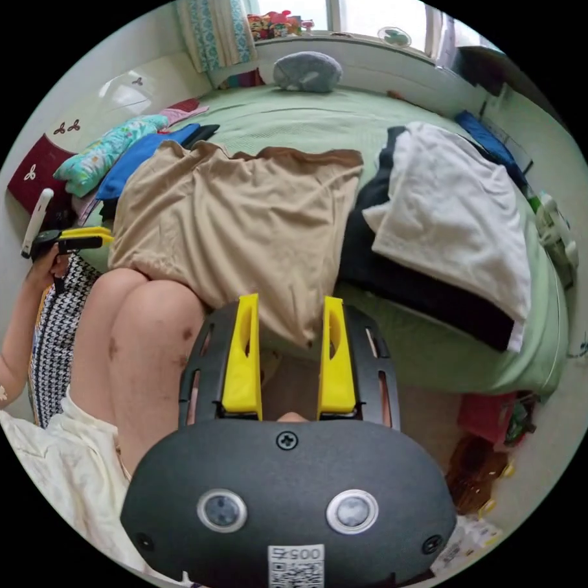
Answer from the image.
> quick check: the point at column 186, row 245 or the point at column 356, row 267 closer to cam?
point at column 356, row 267
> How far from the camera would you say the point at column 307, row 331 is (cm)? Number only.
23.8
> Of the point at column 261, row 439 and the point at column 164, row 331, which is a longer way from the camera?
point at column 164, row 331
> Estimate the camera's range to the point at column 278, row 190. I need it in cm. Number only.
31.2
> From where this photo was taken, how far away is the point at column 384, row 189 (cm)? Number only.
20.9
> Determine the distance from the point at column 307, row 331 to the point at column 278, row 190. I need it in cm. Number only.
26.1
